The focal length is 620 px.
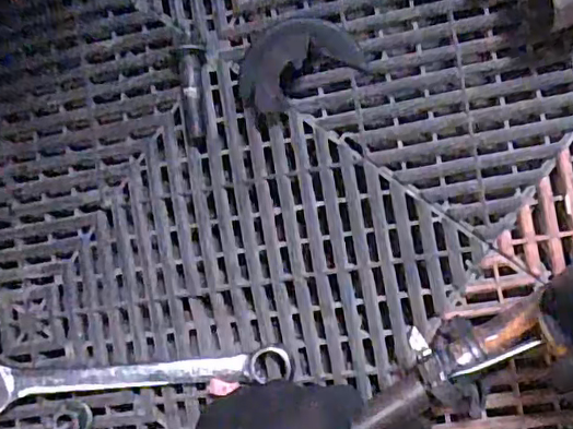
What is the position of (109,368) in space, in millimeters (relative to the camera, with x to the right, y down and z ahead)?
(-107, 94, 383)

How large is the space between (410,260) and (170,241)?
145 millimetres

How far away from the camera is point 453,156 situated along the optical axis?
34.9 centimetres

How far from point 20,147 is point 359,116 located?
0.712 ft

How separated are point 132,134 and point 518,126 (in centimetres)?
23.2

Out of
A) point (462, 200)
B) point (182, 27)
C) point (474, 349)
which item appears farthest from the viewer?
point (182, 27)

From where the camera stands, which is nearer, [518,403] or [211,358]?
[518,403]

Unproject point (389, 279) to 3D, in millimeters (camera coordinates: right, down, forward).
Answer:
(60, 38, 355)

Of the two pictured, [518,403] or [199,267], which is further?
[199,267]

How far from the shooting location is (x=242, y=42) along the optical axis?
1.241 feet

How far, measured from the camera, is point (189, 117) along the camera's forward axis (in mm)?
375

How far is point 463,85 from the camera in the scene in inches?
13.59

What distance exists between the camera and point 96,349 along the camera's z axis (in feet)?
1.28

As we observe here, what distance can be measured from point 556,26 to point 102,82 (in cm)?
27.0

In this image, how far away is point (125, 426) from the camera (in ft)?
1.27

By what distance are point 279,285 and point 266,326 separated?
2.6 centimetres

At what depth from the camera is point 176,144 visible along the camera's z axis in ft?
1.25

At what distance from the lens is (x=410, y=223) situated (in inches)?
13.93

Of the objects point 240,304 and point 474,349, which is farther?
point 240,304

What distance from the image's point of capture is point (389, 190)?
356mm

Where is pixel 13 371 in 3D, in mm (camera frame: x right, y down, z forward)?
(-167, 97, 393)

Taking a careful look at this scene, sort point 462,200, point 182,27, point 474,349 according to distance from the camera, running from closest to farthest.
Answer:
point 474,349 < point 462,200 < point 182,27

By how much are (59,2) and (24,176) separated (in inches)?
4.48
